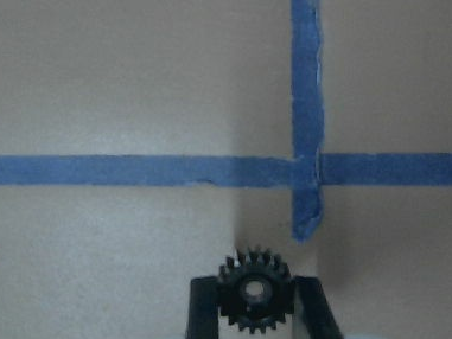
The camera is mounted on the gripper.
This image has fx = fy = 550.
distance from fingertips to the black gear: 0.6 inches.
